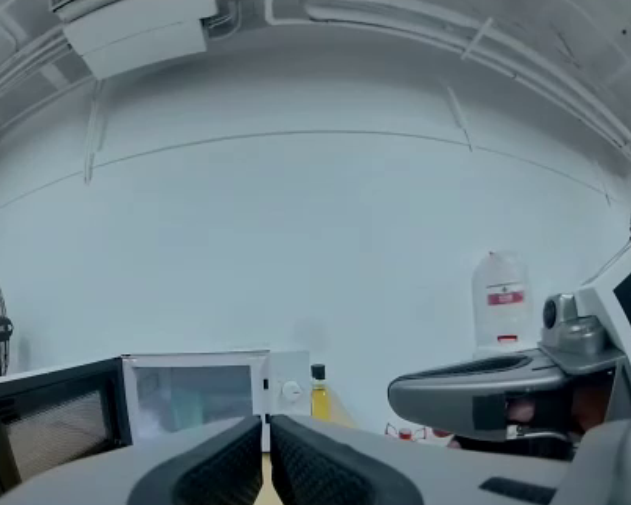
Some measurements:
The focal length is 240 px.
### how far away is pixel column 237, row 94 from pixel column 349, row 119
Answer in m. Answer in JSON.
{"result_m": 0.74}

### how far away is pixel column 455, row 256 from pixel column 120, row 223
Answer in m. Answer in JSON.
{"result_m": 1.93}

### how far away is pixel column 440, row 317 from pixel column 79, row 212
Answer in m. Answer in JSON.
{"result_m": 2.22}

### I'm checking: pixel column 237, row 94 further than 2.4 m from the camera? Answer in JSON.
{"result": false}

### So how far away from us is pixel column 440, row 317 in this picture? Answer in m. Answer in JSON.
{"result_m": 1.24}

